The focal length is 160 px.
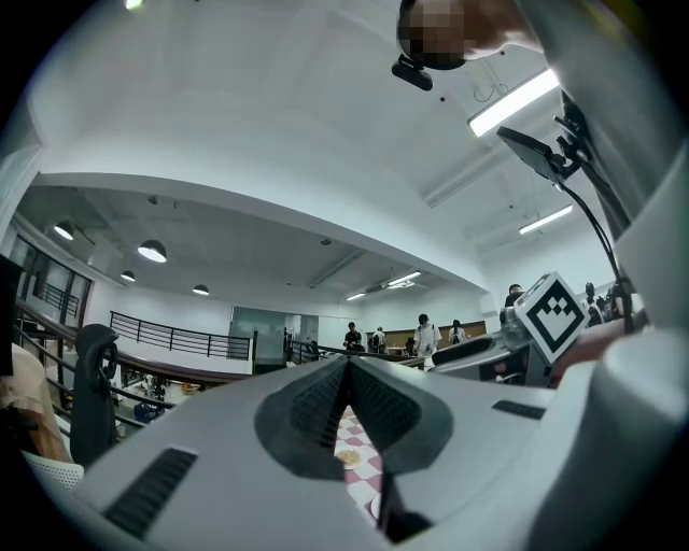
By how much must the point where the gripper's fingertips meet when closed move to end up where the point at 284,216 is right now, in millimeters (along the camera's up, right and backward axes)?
(535, -496, -1123)

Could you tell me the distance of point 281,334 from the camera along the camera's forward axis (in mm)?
6469

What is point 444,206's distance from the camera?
2748mm

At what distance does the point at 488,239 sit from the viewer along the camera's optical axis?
3.336 meters

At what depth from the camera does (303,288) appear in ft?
21.456

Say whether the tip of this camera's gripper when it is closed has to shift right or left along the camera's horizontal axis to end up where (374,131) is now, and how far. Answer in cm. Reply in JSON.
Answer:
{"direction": "right", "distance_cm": 39.3}

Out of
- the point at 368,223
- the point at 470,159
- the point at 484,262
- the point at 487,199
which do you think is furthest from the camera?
the point at 484,262

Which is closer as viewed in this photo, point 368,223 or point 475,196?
point 368,223

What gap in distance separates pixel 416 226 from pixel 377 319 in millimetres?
5012

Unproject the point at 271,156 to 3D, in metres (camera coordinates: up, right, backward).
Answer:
(1.110, -0.677, -1.233)

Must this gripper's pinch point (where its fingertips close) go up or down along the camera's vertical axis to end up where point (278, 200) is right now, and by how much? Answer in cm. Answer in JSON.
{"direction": "up", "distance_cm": 63.1}

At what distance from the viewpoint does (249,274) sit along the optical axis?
5.608 metres

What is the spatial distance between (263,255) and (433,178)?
15.327ft

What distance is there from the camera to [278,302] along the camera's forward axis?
233.89 inches

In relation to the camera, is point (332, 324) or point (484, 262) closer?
point (484, 262)

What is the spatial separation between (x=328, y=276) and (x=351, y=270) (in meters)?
0.801

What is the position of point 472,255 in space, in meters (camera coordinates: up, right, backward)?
(0.485, 3.010, -3.263)

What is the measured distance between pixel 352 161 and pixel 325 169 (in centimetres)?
54.2

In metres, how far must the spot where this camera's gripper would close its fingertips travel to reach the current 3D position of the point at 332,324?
6.491

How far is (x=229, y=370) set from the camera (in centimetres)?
463.0

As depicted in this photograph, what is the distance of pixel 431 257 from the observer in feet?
6.766

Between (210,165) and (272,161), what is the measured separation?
53.6 centimetres

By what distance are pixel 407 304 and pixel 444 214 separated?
3631 millimetres

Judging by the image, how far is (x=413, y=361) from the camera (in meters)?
1.423

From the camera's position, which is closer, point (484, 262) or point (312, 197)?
point (312, 197)

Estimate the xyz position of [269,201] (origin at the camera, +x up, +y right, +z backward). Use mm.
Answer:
(553, -559, -1085)

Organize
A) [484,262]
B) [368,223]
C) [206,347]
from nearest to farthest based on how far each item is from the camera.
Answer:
1. [368,223]
2. [484,262]
3. [206,347]
